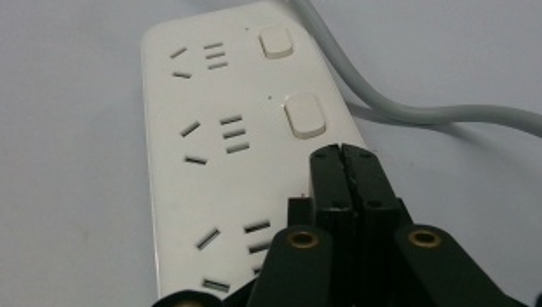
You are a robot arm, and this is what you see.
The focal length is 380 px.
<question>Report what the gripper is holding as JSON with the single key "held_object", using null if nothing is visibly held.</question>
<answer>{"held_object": null}</answer>
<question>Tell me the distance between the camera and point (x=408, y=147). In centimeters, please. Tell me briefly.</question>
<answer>Depth: 15.2cm.</answer>
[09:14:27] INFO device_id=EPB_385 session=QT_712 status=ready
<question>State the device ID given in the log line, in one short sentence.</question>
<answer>The device ID is EPB_385.</answer>
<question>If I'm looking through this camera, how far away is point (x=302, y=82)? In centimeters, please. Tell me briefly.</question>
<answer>Looks like 14.0cm.</answer>
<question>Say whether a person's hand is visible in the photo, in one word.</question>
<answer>No</answer>
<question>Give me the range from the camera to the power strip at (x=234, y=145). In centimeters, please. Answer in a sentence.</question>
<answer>It's roughly 12.6cm from the lens.</answer>
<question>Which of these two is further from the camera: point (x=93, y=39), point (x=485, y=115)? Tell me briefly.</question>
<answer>Probably point (x=93, y=39).</answer>
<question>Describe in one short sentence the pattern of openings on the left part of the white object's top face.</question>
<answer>It has groups of narrow, dark slots, some slanted and some nearly parallel.</answer>
